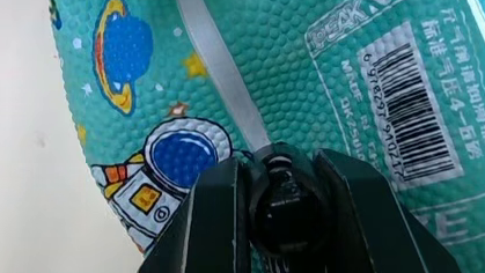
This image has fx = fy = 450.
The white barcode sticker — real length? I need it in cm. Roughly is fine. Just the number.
3

